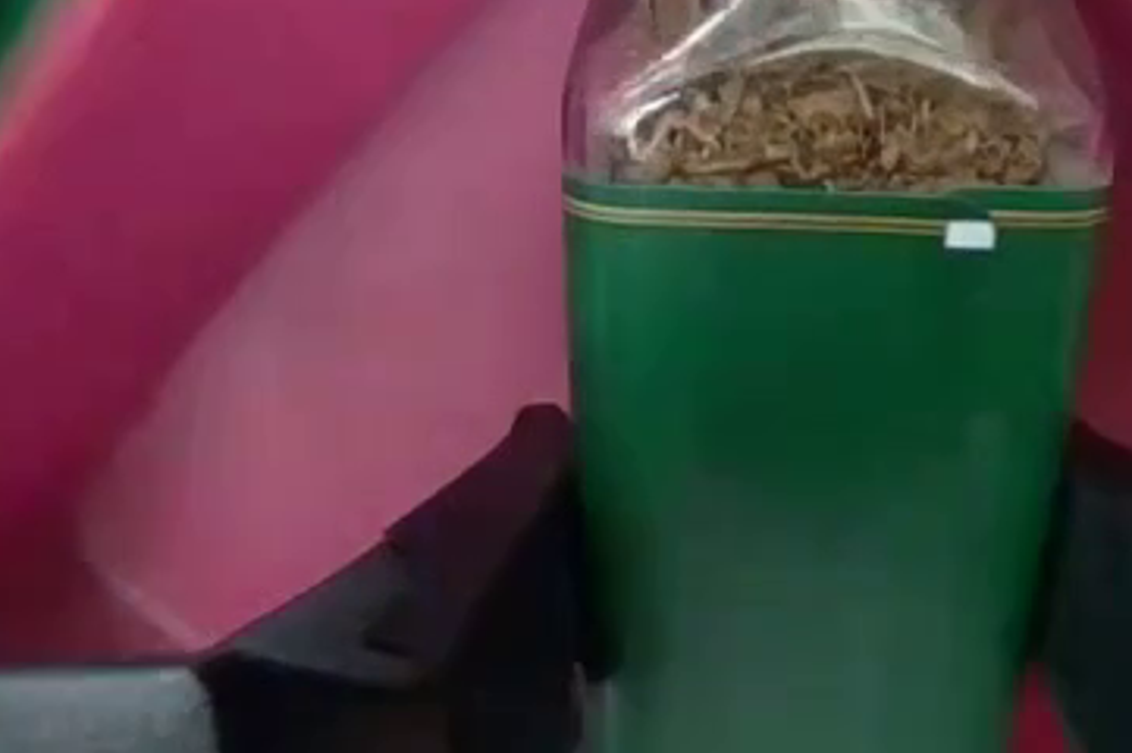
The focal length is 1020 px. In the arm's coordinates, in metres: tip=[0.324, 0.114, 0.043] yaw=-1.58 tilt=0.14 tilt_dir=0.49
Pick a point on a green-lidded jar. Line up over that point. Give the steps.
Green-lidded jar: pixel (829, 274)
Going straight down, the gripper lands at: (790, 459)
Offset right in the image ≈ 0.003 m
Offset up in the image ≈ 0.027 m
Image right, in the arm's axes = (cos(yaw), sin(yaw)) = (cos(-1.58), sin(-1.58)) = (-0.009, -1.000)
Image up, in the arm's axes = (-sin(yaw), cos(yaw)) = (1.000, -0.009)
Move = offset right * image right + offset up * image up = 0.003 * (-0.009, -1.000) + 0.027 * (1.000, -0.009) = (0.027, -0.003) m
New position = tip + move = (0.324, 0.114) + (0.027, -0.003) = (0.351, 0.111) m
Distance to move = sqrt(0.027^2 + (-0.003)^2) = 0.027 m
Lined up to begin with (within 0.02 m)? 0.027 >= 0.02, so no
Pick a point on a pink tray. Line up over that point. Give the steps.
Pink tray: pixel (249, 305)
Going straight down, the gripper lands at: (790, 459)
Offset right in the image ≈ -0.075 m
Offset up in the image ≈ 0.008 m
Image right, in the arm's axes = (cos(yaw), sin(yaw)) = (cos(-1.58), sin(-1.58)) = (-0.009, -1.000)
Image up, in the arm's axes = (-sin(yaw), cos(yaw)) = (1.000, -0.009)
Move = offset right * image right + offset up * image up = -0.075 * (-0.009, -1.000) + 0.008 * (1.000, -0.009) = (0.009, 0.075) m
New position = tip + move = (0.324, 0.114) + (0.009, 0.075) = (0.333, 0.189) m
Distance to move = sqrt(0.009^2 + 0.075^2) = 0.076 m
Lined up to begin with (within 0.02 m)? 0.076 >= 0.02, so no
